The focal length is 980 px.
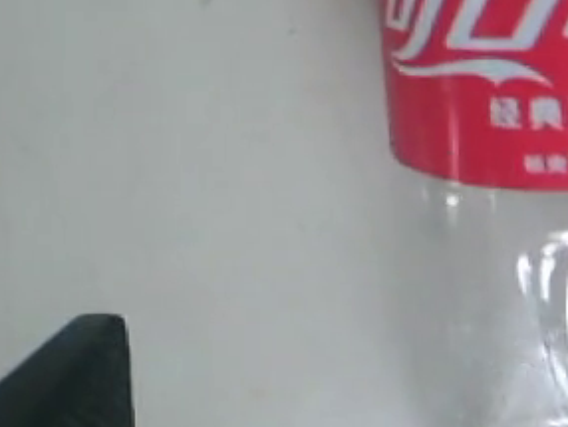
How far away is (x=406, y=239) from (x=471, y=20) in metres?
0.082

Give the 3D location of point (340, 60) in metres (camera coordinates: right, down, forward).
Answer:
(0.012, -0.033, 0.209)

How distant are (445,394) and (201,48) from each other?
0.100 m

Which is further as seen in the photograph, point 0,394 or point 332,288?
point 332,288

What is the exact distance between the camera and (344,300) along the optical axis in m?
0.229

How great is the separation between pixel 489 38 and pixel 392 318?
0.315ft

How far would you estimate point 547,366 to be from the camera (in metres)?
0.231

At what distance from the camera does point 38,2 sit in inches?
8.25

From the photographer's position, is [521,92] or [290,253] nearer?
[521,92]

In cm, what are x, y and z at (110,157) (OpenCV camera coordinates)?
(-3.8, -1.3, 22.0)

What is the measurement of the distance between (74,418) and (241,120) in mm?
122

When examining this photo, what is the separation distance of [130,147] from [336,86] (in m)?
0.048

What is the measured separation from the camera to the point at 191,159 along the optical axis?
219 millimetres

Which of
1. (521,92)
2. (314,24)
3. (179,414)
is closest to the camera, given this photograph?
(521,92)

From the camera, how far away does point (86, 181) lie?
0.223 metres

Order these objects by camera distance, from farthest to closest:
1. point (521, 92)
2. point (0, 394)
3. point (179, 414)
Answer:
point (179, 414)
point (521, 92)
point (0, 394)

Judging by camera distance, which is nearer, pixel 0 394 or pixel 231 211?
pixel 0 394

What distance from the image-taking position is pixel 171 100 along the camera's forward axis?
0.215m

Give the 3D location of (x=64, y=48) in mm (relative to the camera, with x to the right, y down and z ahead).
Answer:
(-47, -36, 213)

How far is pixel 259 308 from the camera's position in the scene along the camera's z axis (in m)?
0.231

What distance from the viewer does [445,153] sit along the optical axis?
16.1cm

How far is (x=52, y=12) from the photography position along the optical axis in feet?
0.689

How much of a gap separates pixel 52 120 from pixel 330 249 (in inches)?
2.67
